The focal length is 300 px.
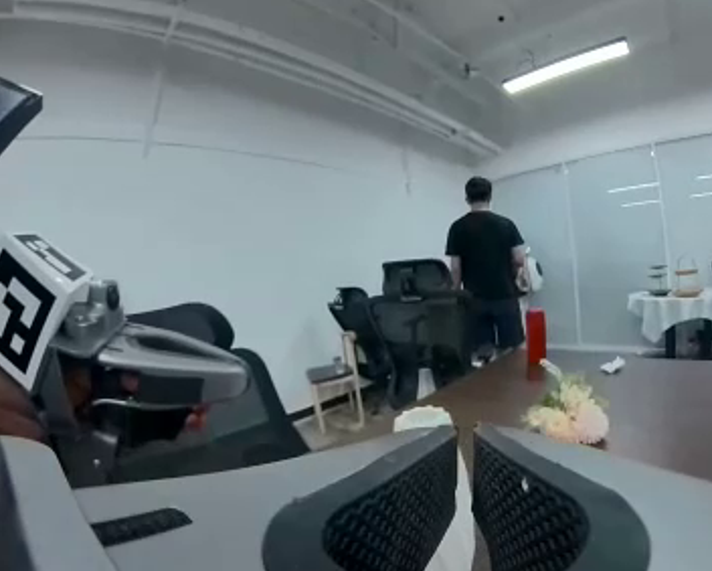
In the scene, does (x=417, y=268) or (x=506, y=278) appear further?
(x=506, y=278)

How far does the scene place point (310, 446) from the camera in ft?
6.896

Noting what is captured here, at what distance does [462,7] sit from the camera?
90.59 inches

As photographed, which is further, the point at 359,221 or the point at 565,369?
the point at 359,221

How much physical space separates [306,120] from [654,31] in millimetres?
3762

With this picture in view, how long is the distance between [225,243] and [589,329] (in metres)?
3.807

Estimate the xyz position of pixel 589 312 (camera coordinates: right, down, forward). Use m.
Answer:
(2.671, 0.345, 2.835)

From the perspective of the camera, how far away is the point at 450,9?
7.758 feet

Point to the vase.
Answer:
[423, 422]

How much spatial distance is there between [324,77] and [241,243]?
145.8 cm

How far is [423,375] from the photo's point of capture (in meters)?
1.388

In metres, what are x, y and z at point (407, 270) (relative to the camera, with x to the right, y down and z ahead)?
(0.219, -0.066, 1.317)

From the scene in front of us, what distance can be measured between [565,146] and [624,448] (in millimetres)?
3847

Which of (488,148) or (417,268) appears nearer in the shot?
(417,268)

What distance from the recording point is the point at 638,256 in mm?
2313

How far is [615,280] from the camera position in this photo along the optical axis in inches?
100.17

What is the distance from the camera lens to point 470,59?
279.5 cm

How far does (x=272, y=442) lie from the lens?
745 millimetres
